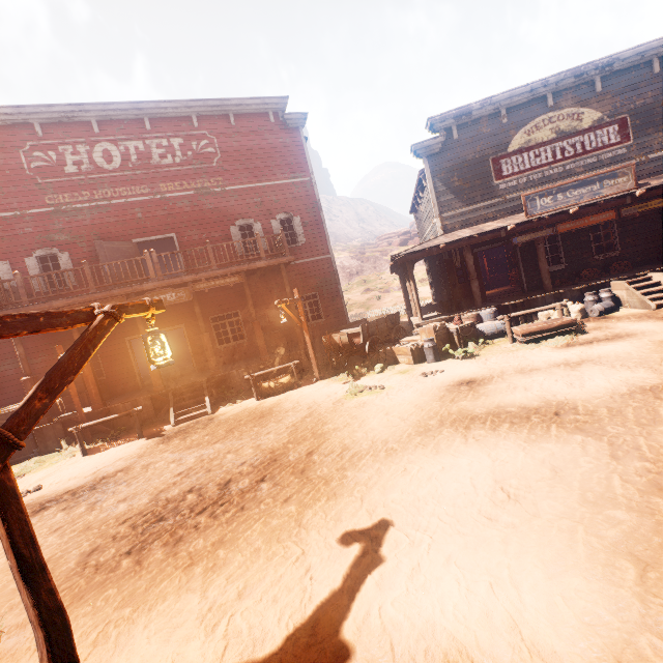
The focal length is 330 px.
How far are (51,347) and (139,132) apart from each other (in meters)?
9.86

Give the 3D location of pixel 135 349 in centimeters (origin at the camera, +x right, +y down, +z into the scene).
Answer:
(-1472, 136, 2486)

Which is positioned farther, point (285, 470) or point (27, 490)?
point (27, 490)

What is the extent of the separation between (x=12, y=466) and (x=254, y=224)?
1265cm

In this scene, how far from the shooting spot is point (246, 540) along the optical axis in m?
4.12

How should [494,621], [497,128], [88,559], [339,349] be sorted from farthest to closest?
[497,128] → [339,349] → [88,559] → [494,621]

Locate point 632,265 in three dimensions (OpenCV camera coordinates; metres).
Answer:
(11.99, -2.62, 13.20)

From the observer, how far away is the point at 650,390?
5.34 meters

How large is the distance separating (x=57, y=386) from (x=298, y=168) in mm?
16652

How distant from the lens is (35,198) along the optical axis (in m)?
13.3

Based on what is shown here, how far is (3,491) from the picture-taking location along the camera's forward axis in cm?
231

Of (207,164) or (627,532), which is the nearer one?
(627,532)

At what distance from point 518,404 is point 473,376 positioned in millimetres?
2198

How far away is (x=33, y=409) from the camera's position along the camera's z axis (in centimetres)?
242

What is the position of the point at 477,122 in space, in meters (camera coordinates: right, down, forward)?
(5.94, -8.52, 13.53)

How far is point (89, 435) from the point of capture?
10.8 m

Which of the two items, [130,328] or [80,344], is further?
[130,328]

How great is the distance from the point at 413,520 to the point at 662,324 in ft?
30.4

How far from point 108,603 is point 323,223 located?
16130 mm

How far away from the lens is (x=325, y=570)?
3.33 metres

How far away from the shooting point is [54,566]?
459 centimetres

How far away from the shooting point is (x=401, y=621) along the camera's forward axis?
8.67ft

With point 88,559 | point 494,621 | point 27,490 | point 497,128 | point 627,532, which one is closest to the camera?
point 494,621
